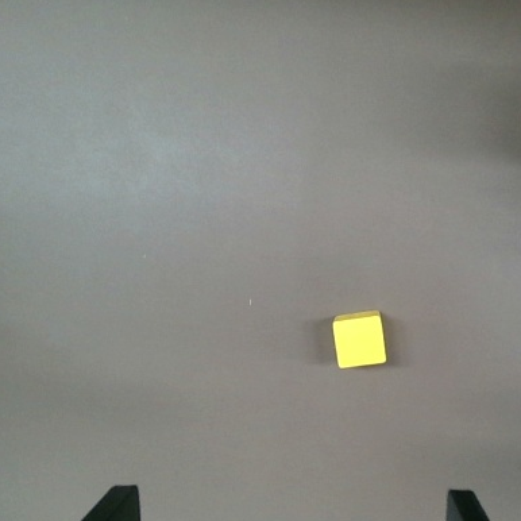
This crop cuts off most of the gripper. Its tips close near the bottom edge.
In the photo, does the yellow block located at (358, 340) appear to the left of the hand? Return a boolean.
False
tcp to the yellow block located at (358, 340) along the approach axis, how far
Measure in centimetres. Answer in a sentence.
Along where the gripper points, the separation between its tips and the yellow block located at (358, 340) is 37.2 centimetres.
